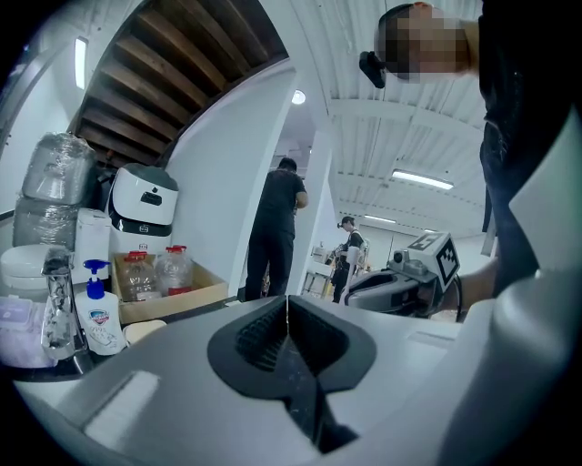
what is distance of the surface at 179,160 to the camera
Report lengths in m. 1.306 metres
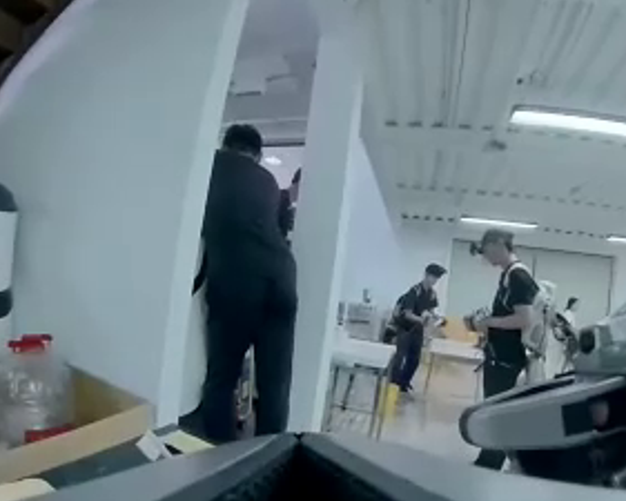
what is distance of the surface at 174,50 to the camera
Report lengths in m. 1.016 metres
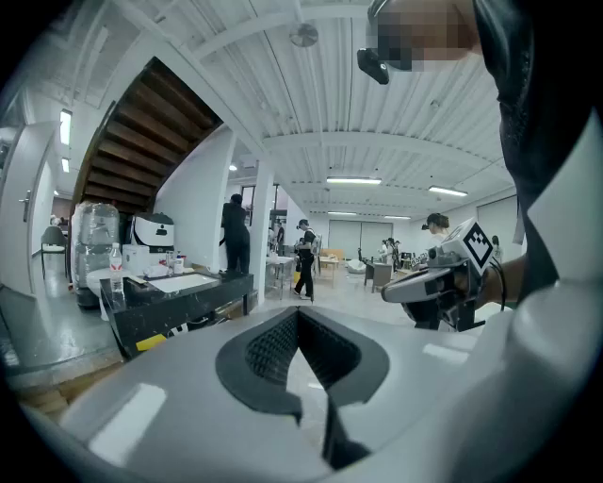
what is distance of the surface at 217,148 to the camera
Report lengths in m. 1.684 metres
